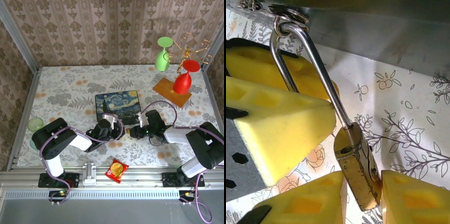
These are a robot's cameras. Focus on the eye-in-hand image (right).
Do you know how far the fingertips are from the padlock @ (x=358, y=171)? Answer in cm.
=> 1.5 centimetres
